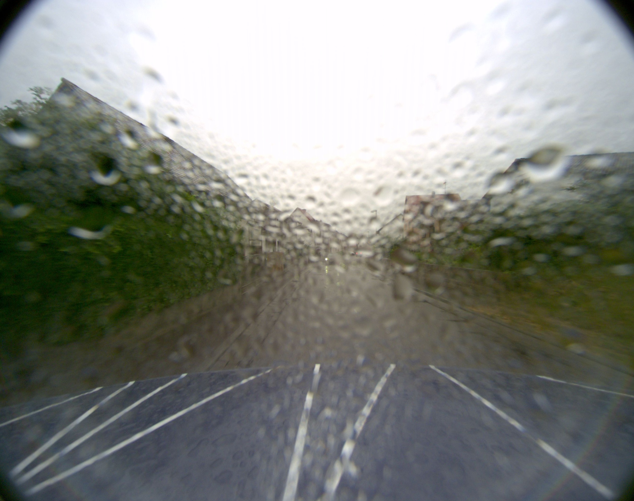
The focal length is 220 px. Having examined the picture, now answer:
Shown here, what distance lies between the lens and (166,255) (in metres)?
3.99

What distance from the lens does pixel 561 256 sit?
645 cm

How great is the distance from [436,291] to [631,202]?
739 centimetres

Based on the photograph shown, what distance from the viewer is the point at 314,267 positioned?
24188 millimetres

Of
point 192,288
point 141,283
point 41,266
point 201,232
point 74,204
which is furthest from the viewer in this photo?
point 201,232

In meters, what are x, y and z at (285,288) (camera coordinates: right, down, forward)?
(-1.52, 1.66, 10.42)

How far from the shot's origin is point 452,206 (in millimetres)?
29918

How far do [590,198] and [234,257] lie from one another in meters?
14.0

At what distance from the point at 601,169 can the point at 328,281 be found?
613 inches

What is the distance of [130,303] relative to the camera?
131 inches

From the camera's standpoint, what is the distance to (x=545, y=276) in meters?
6.30

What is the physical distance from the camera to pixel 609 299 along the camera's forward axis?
4955 mm

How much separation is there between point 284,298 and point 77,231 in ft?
20.1

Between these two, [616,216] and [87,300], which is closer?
[87,300]

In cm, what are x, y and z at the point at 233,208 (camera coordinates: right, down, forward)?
(-540, -285, 1421)

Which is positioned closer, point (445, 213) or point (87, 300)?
point (87, 300)

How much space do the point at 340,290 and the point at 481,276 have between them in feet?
16.7

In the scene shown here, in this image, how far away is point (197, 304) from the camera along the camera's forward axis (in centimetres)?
521

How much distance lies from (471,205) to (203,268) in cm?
3400

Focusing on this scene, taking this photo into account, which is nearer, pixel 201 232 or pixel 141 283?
pixel 141 283

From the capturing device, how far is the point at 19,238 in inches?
98.2

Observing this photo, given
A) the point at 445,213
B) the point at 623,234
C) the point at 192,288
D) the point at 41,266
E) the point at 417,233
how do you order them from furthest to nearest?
the point at 417,233, the point at 445,213, the point at 623,234, the point at 192,288, the point at 41,266

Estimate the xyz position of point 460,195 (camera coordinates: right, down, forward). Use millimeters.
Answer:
(27723, -11217, 43396)
